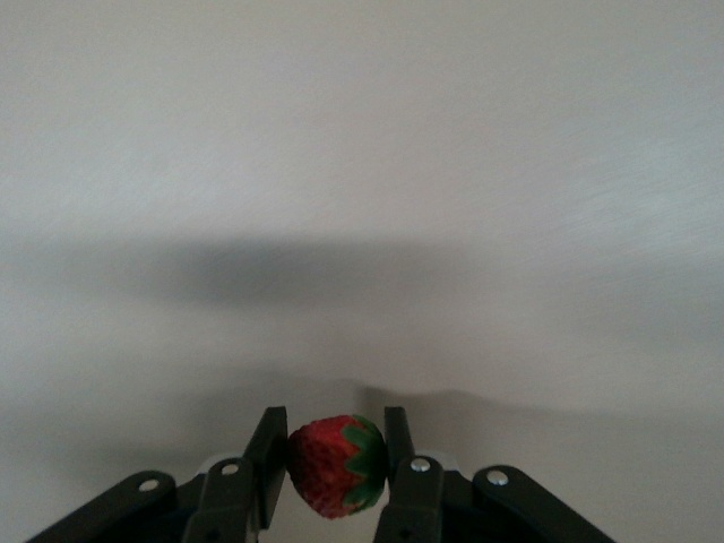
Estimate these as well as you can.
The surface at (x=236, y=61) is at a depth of 19 cm.
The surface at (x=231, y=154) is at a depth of 20 cm.
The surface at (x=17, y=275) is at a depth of 23 cm.
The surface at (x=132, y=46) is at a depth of 20 cm.
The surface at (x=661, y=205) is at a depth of 16 cm.
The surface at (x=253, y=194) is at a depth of 20 cm.
